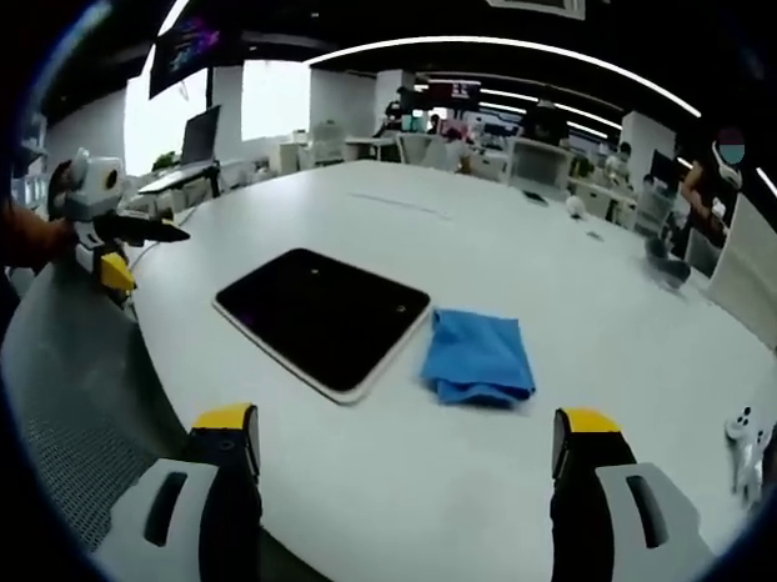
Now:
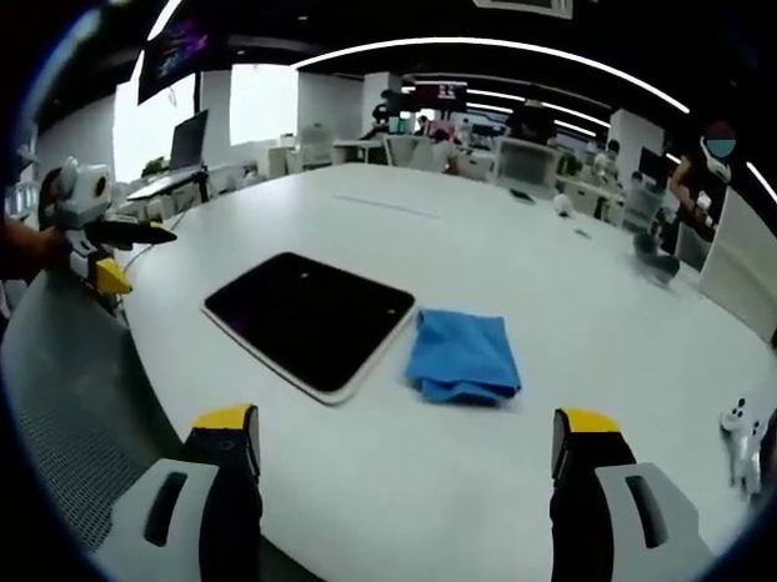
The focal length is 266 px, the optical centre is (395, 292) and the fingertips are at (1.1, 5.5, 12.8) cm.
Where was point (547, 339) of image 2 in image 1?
[560, 341]
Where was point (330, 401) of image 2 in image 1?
[343, 400]
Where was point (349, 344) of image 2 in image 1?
[362, 342]
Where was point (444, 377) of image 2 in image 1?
[460, 379]
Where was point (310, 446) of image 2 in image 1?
[321, 446]
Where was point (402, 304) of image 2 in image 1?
[417, 303]
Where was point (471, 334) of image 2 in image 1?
[486, 335]
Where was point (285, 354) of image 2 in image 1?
[297, 352]
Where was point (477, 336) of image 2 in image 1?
[492, 337]
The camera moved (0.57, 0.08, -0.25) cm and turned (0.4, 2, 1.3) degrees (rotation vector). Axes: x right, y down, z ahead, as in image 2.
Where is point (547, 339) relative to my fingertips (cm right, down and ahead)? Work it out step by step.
Same point in image 1: (560, 341)
Lens distortion: too large to triangulate
Depth: about 26.2 cm
Right of the camera: about 17.2 cm
Down from the camera: about 5.3 cm
From the fingertips = (right, down, depth) - fingertips = (17.2, 5.3, 26.2) - (1.1, 5.5, 12.8) = (16.1, -0.2, 13.4) cm
Would the fingertips close on that exact spot? no
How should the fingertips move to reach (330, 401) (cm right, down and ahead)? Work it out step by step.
Same point in image 1: (343, 400)
Lens distortion: small
Corrected for the turn = (343, 400) rotated by (-0.4, -2, -1.3) degrees = (336, 404)
Parallax in x = 336 - 330 = 6 px, too small to triangulate
Depth: about 18.8 cm
Right of the camera: about -5.0 cm
Down from the camera: about 8.4 cm
From the fingertips = (right, down, depth) - fingertips = (-5.0, 8.4, 18.8) - (1.1, 5.5, 12.8) = (-6.1, 2.9, 6.0) cm
Would the fingertips close on that exact spot? no
